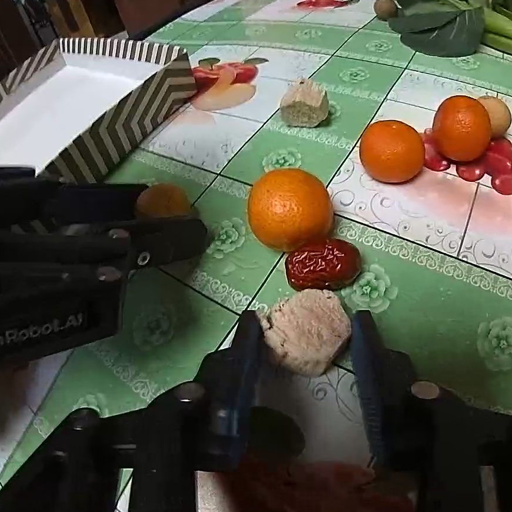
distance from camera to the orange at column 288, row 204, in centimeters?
13.3 centimeters
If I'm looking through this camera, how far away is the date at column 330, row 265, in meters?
0.130 meters
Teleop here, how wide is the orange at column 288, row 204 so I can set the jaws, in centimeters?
3.2 centimeters
